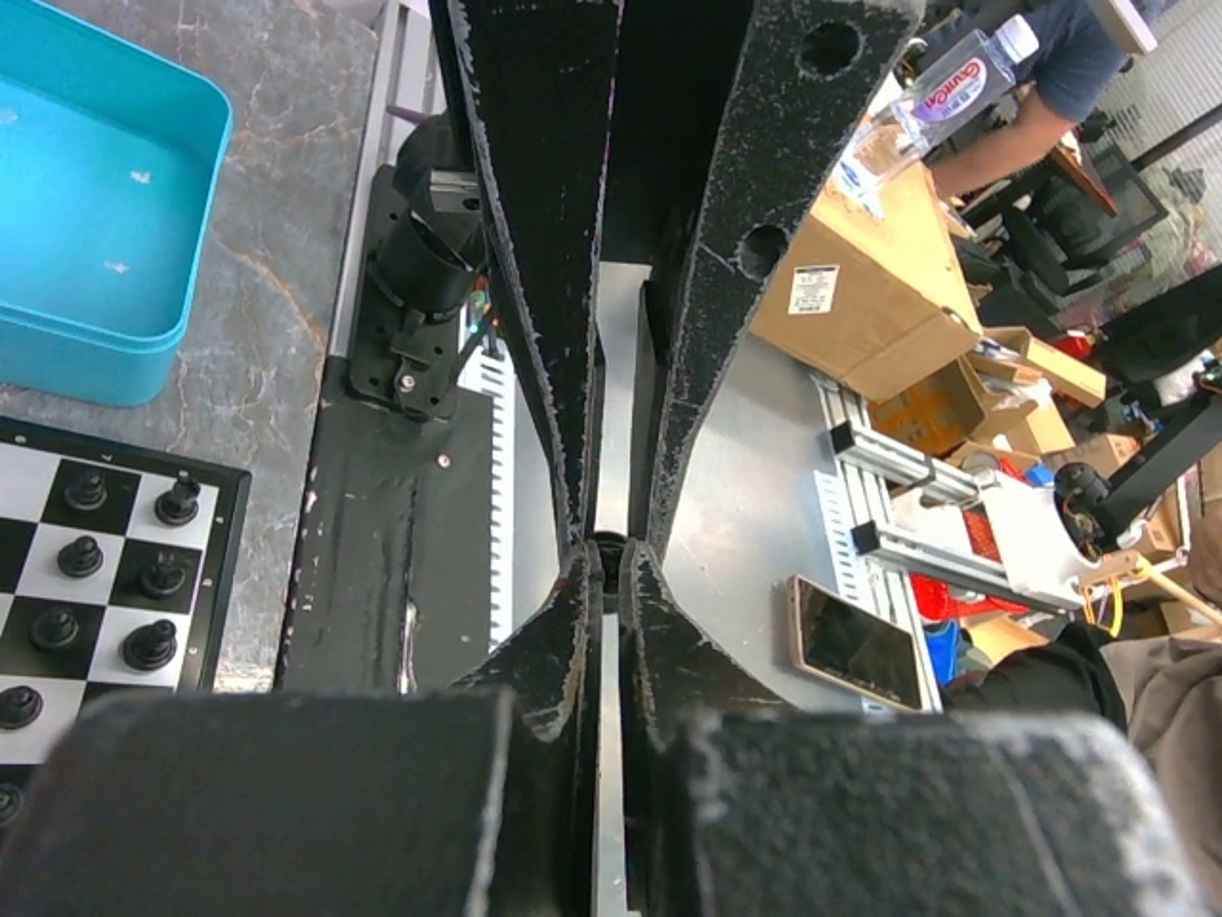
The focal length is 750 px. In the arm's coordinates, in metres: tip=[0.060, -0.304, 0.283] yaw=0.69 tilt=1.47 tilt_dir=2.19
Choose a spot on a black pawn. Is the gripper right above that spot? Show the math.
Black pawn: pixel (149, 644)
Going straight down, the gripper lands at: (264, 774)
Gap right in the image ≈ -0.063 m
Gap up in the image ≈ 0.039 m
Image right, in the arm's axes = (cos(yaw), sin(yaw)) = (cos(0.69), sin(0.69)) = (0.771, 0.637)
Image up, in the arm's axes = (-sin(yaw), cos(yaw)) = (-0.637, 0.771)
Move = gap right × image right + gap up × image up = -0.063 × (0.771, 0.637) + 0.039 × (-0.637, 0.771) = (-0.073, -0.010) m
Goal = tip + move = (0.060, -0.304) + (-0.073, -0.010) = (-0.013, -0.314) m
Length of the move = √((-0.073)² + (-0.010)²) = 0.074 m
Lined up (within 0.02 m)? 0.074 ≥ 0.02, so no
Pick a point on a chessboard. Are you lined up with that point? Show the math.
Chessboard: pixel (121, 535)
Going straight down, the gripper lands at: (264, 774)
Gap right in the image ≈ -0.088 m
Gap up in the image ≈ 0.087 m
Image right, in the arm's axes = (cos(yaw), sin(yaw)) = (cos(0.69), sin(0.69)) = (0.771, 0.637)
Image up, in the arm's axes = (-sin(yaw), cos(yaw)) = (-0.637, 0.771)
Move = gap right × image right + gap up × image up = -0.088 × (0.771, 0.637) + 0.087 × (-0.637, 0.771) = (-0.123, 0.011) m
Goal = tip + move = (0.060, -0.304) + (-0.123, 0.011) = (-0.063, -0.293) m
Length of the move = √((-0.123)² + 0.011²) = 0.123 m
Lined up (within 0.02 m)? 0.123 ≥ 0.02, so no
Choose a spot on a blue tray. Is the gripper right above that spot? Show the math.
Blue tray: pixel (111, 132)
Going straight down, the gripper lands at: (264, 774)
Gap right in the image ≈ -0.167 m
Gap up in the image ≈ 0.324 m
Image right, in the arm's axes = (cos(yaw), sin(yaw)) = (cos(0.69), sin(0.69)) = (0.771, 0.637)
Image up, in the arm's axes = (-sin(yaw), cos(yaw)) = (-0.637, 0.771)
Move = gap right × image right + gap up × image up = -0.167 × (0.771, 0.637) + 0.324 × (-0.637, 0.771) = (-0.335, 0.143) m
Goal = tip + move = (0.060, -0.304) + (-0.335, 0.143) = (-0.275, -0.161) m
Length of the move = √((-0.335)² + 0.143²) = 0.364 m
Lined up (within 0.02 m)? 0.364 ≥ 0.02, so no
